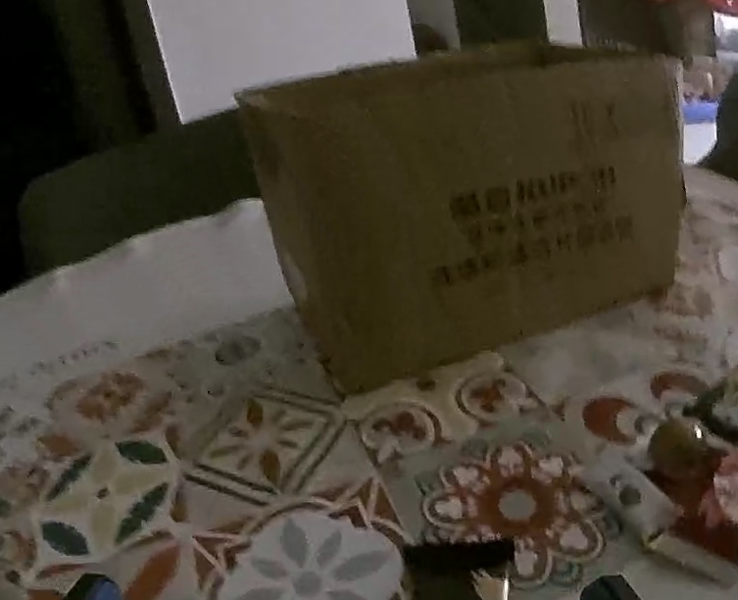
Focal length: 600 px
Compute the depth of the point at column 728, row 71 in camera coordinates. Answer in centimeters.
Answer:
The point at column 728, row 71 sits about 229.8 cm away.
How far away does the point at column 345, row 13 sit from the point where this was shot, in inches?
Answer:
Approximately 53.1 in.
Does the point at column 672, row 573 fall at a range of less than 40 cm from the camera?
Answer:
Yes.
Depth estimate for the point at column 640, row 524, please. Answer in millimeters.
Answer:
Looks like 201 mm.
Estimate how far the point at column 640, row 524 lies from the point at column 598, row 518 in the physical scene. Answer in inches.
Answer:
roughly 0.8 in
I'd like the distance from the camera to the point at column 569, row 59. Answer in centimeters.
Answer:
About 39.4 cm from the camera.
